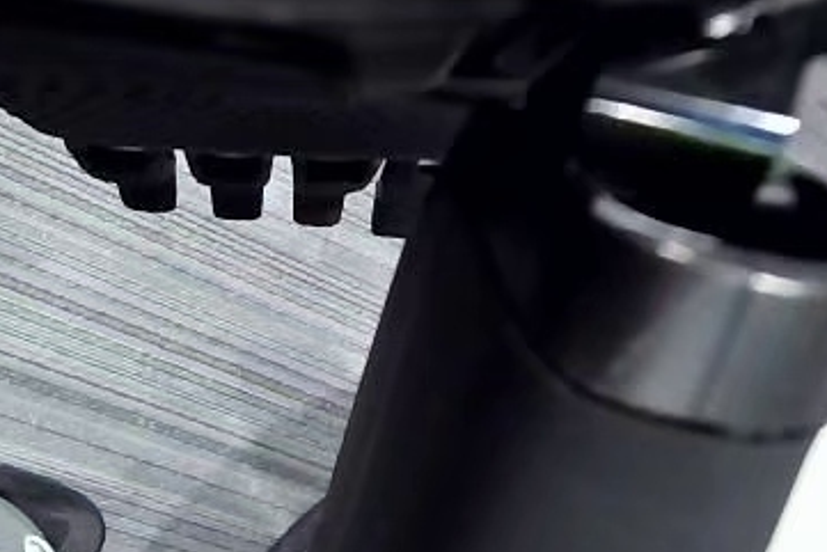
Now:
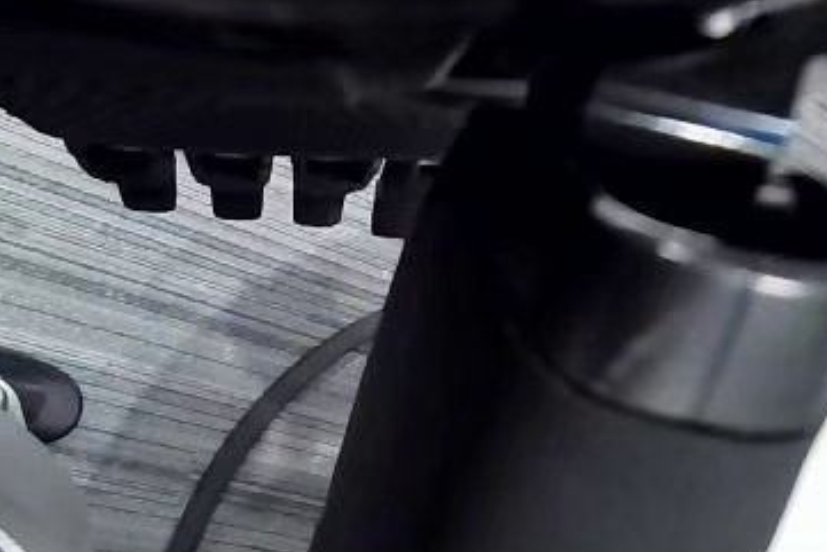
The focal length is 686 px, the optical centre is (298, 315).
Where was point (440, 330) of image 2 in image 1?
on the gripper
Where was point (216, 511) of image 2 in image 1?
out of view
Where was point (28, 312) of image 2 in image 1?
[60, 438]
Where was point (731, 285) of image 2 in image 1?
on the gripper
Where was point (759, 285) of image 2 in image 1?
on the gripper
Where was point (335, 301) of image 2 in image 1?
hidden
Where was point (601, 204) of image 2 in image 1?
on the gripper
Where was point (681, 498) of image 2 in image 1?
on the gripper
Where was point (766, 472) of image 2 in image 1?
on the gripper
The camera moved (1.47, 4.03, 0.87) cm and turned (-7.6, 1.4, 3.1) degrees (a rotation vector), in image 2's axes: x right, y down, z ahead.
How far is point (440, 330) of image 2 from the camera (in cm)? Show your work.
In image 1: it moves with the camera, so can't triangulate
Depth ≈ 5.5 cm
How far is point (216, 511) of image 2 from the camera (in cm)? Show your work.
In image 1: out of view, so can't triangulate
Depth ≈ 64.1 cm
